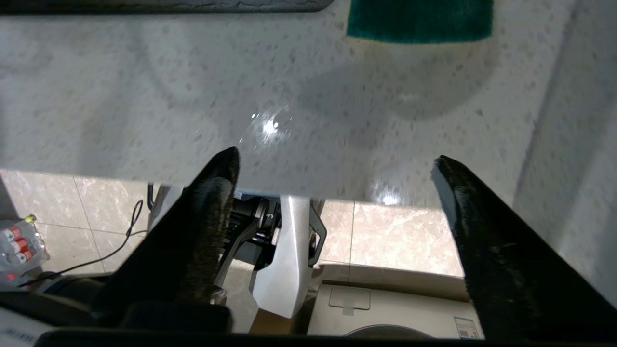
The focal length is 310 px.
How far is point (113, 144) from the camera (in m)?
0.199
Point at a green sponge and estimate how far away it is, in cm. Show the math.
Position in the image: (386, 20)
Opposite edges: (348, 21), (491, 21)
Apparent span = 491 - 348 = 143 px
Actual span ≈ 6.0 cm
Distance from the camera = focal length · actual span / apparent span = 310 · 6.0 / 143 = 13.0 cm
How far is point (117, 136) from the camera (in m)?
0.195
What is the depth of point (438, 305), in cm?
118.7
